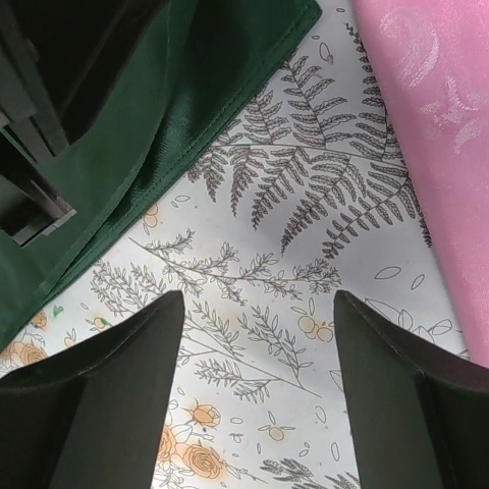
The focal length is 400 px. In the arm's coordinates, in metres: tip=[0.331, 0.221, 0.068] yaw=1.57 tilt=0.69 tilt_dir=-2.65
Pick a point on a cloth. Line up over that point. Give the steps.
Cloth: pixel (483, 78)
Spot straight below the gripper: (298, 260)
Gap right in the picture ~ 0.069 m
Gap up in the picture ~ 0.079 m
Picture right, in the arm's axes = (cos(yaw), sin(yaw)) = (cos(1.57), sin(1.57)) = (0.001, 1.000)
Picture up, in the arm's axes = (-sin(yaw), cos(yaw)) = (-1.000, 0.001)
Move = gap right * picture right + gap up * picture up = 0.069 * (0.001, 1.000) + 0.079 * (-1.000, 0.001) = (-0.079, 0.069) m
Goal = tip + move = (0.331, 0.221) + (-0.079, 0.069) = (0.252, 0.290) m
Length of the move = sqrt((-0.079)**2 + 0.069**2) = 0.105 m
Already lined up (within 0.02 m)? 0.105 >= 0.02, so no
